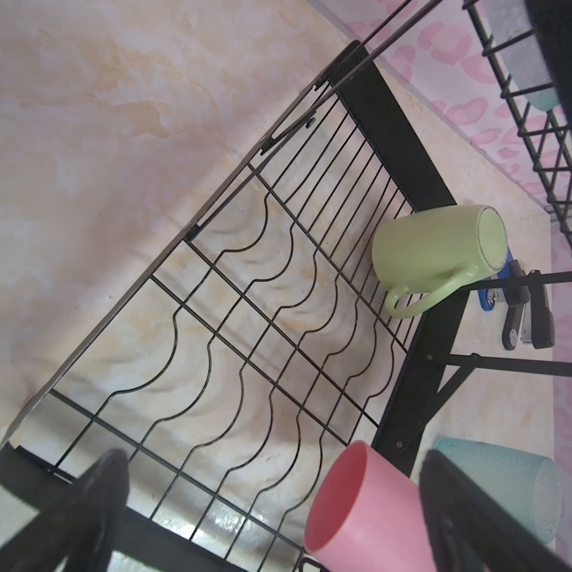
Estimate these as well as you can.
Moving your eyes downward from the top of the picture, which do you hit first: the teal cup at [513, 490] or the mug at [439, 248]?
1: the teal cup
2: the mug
2
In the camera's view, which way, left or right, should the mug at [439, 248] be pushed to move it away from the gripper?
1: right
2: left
1
